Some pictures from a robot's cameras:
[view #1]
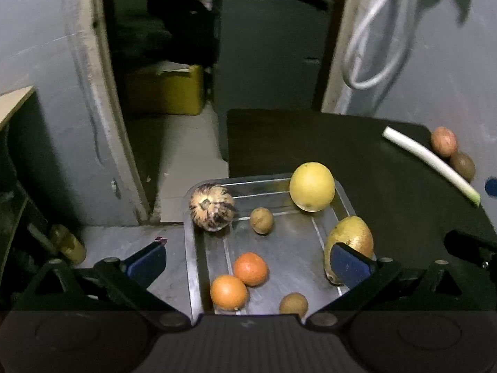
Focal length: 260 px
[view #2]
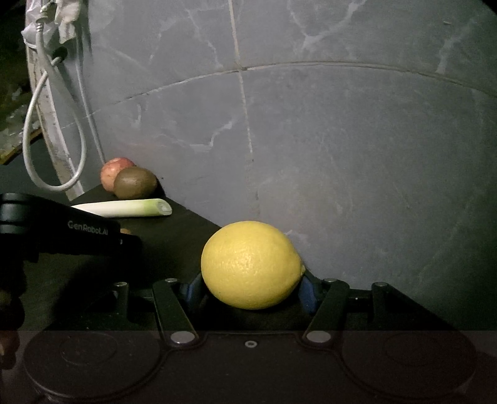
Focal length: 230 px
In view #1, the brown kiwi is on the right.
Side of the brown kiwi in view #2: left.
